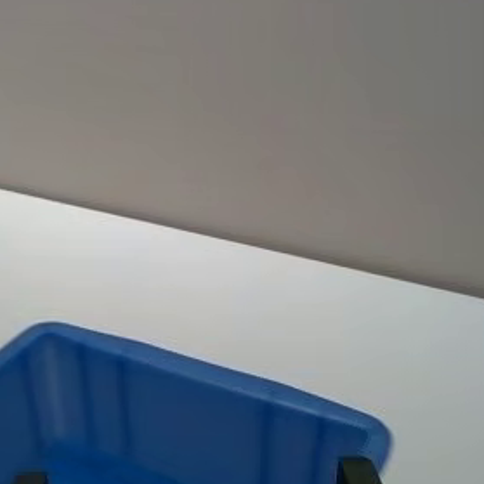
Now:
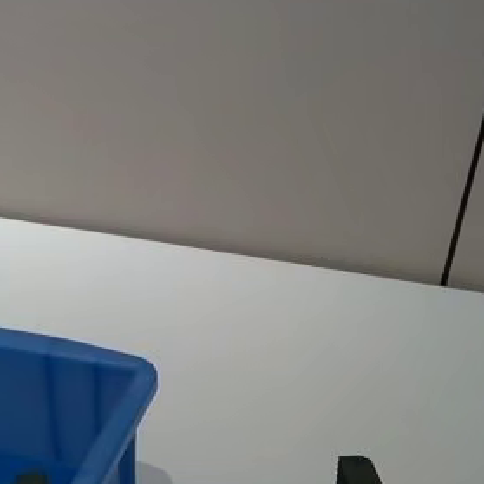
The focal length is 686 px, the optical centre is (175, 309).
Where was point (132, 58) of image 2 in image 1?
[350, 77]
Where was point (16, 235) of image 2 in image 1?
[207, 253]
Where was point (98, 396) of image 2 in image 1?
[318, 451]
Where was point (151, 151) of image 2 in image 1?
[359, 176]
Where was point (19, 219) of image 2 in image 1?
[209, 236]
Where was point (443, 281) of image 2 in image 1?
out of view
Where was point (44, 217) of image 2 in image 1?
[234, 236]
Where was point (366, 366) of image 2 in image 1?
out of view
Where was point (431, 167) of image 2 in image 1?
out of view
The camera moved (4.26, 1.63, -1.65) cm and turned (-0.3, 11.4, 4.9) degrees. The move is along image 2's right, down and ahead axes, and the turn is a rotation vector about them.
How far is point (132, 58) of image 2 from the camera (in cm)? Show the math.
In image 1: (350, 77)
Lens distortion: small
Corrected for the turn = (350, 77) rotated by (0.3, -11.4, -4.9) degrees = (190, 71)
Parallax in x = 190 - 132 = 58 px
Pixels from centre = 190 - 175 = 15 px
Depth = (focal length × move right - pixels from centre × move ahead) / parallax = (686 × 4.26 - 15 × (-1.65)) / 58 = (2922.36 - (-24.75)) / 58 = 2947.11 / 58 = 50.8 cm
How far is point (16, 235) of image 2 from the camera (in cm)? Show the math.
In image 1: (207, 253)
Lens distortion: small
Corrected for the turn = (207, 253) rotated by (0.3, -11.4, -4.9) degrees = (65, 252)
Parallax in x = 65 - 16 = 49 px
Pixels from centre = 65 - 175 = -110 px
Depth = (focal length × move right - pixels from centre × move ahead) / parallax = (686 × 4.26 - (-110) × (-1.65)) / 49 = (2922.36 - 181.5) / 49 = 2740.86 / 49 = 55.9 cm
